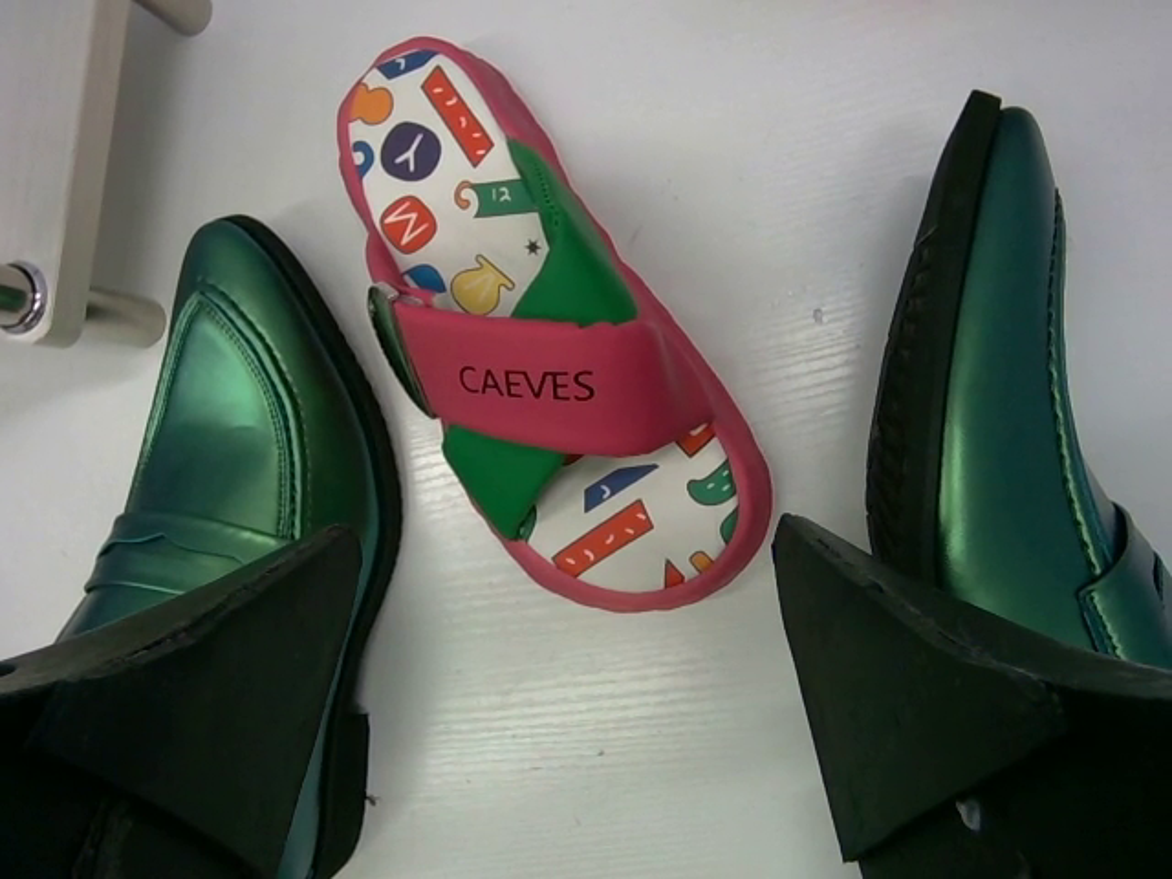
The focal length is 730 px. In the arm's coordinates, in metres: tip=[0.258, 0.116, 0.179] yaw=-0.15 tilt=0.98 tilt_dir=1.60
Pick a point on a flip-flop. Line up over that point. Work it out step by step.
Flip-flop: pixel (599, 447)
Where the gripper would land: (660, 523)
Gap right in the image ≈ -0.011 m
Gap up in the image ≈ 0.025 m
Image right, in the arm's axes = (cos(yaw), sin(yaw)) = (cos(-0.15), sin(-0.15)) = (0.989, -0.149)
Image up, in the arm's axes = (-sin(yaw), cos(yaw)) = (0.149, 0.989)
Move = gap right · image right + gap up · image up = -0.011 · (0.989, -0.149) + 0.025 · (0.149, 0.989) = (-0.007, 0.026) m
Target = tip + move = (0.258, 0.116) + (-0.007, 0.026) = (0.251, 0.142) m
Distance to move = √((-0.007)² + 0.026²) = 0.027 m
Already lined up (within 0.02 m)? 0.027 ≥ 0.02, so no
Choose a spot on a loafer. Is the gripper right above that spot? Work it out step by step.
Loafer: pixel (266, 447)
Where the gripper would land: (660, 523)
Gap right in the image ≈ -0.155 m
Gap up in the image ≈ 0.030 m
Image right, in the arm's axes = (cos(yaw), sin(yaw)) = (cos(-0.15), sin(-0.15)) = (0.989, -0.149)
Image up, in the arm's axes = (-sin(yaw), cos(yaw)) = (0.149, 0.989)
Move = gap right · image right + gap up · image up = -0.155 · (0.989, -0.149) + 0.030 · (0.149, 0.989) = (-0.149, 0.053) m
Target = tip + move = (0.258, 0.116) + (-0.149, 0.053) = (0.109, 0.169) m
Distance to move = √((-0.149)² + 0.053²) = 0.158 m
Lined up (within 0.02 m)? 0.158 ≥ 0.02, so no
